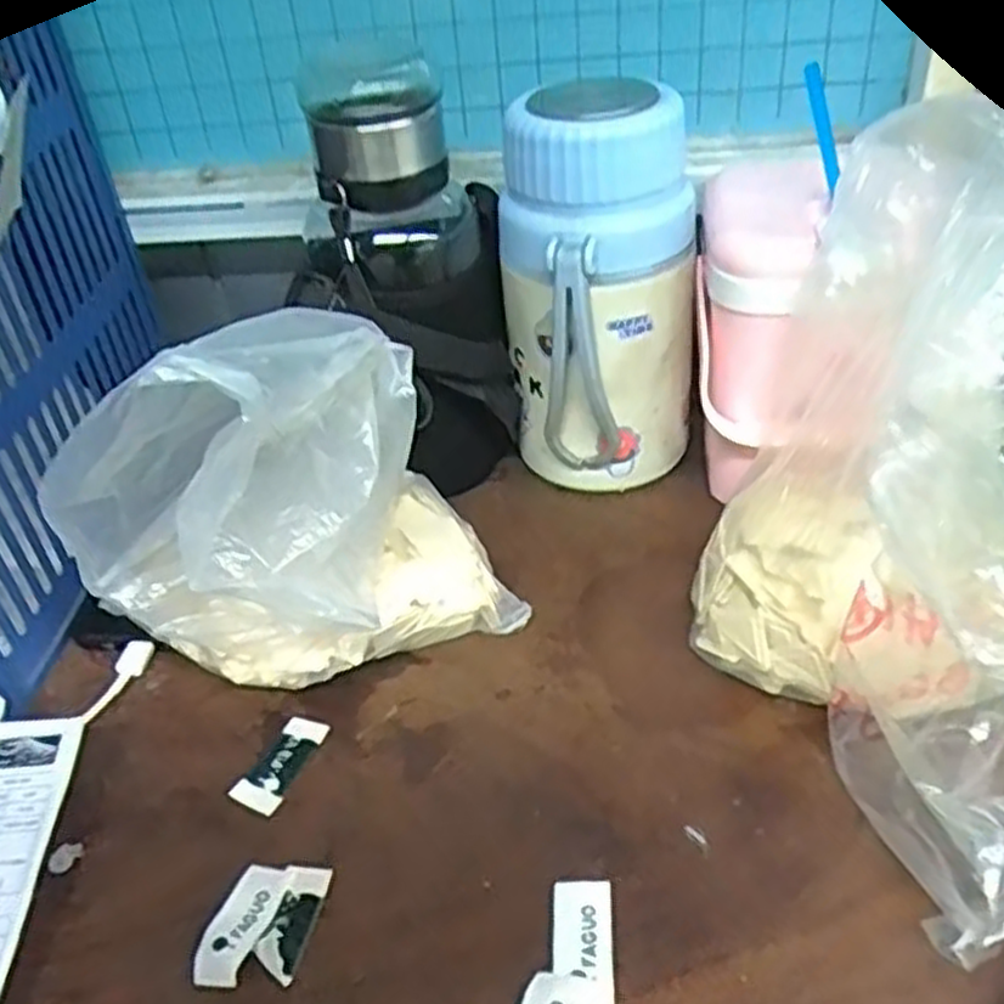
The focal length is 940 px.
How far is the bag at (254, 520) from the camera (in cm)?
37.1
